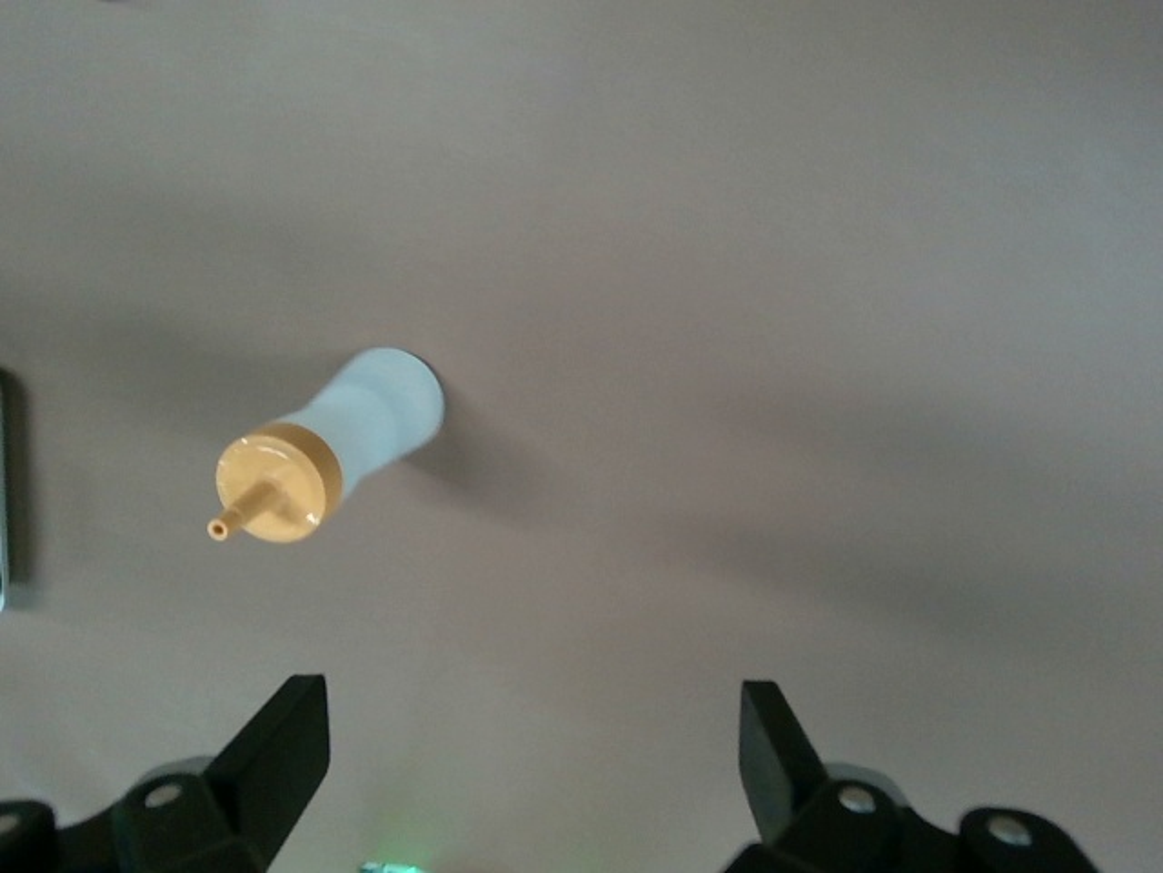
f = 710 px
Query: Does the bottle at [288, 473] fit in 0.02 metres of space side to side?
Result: No.
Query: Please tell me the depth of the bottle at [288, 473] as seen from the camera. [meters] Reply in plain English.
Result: About 0.316 metres from the camera.
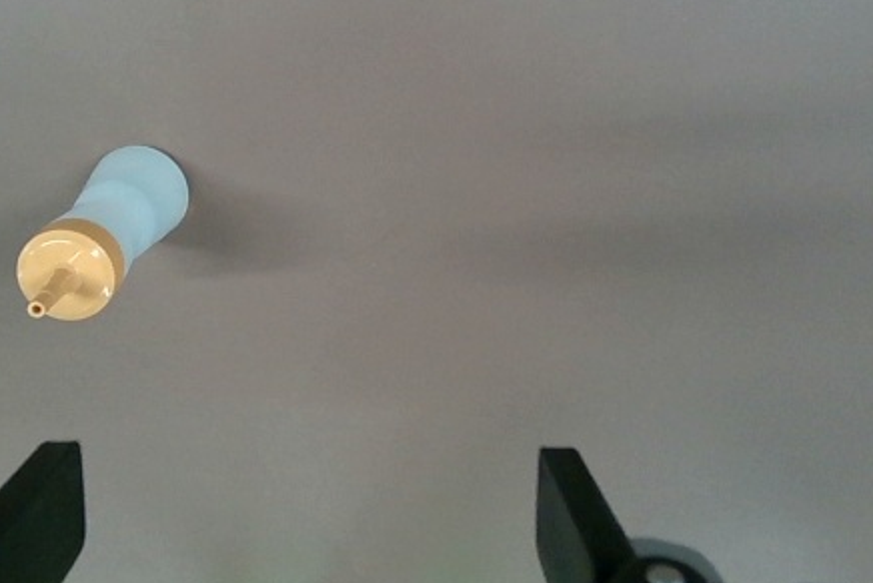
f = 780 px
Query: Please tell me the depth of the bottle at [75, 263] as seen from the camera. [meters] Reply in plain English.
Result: About 0.409 metres from the camera.
